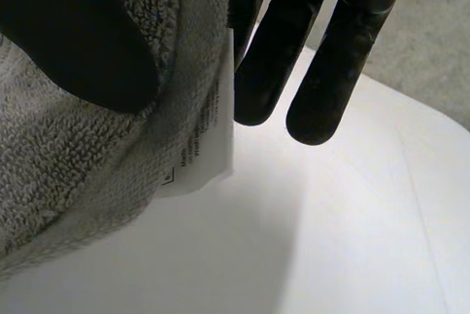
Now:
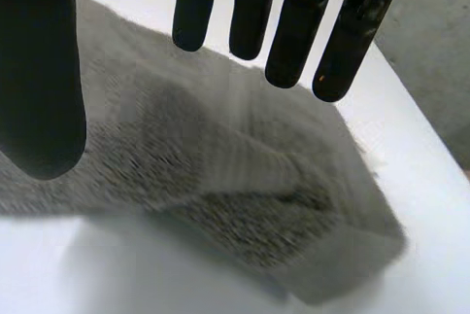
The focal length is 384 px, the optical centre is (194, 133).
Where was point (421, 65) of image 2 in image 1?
out of view
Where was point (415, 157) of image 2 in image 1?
out of view
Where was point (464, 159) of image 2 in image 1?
out of view
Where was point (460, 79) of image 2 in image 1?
out of view
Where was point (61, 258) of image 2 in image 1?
out of view
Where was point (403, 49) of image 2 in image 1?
out of view
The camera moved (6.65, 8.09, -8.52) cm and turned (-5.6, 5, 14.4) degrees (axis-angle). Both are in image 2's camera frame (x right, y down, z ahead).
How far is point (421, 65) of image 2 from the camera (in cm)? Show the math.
In image 1: out of view, so can't triangulate
Depth by eye ≈ 70.2 cm
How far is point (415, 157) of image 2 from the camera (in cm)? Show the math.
In image 1: out of view, so can't triangulate
Depth by eye ≈ 26.6 cm
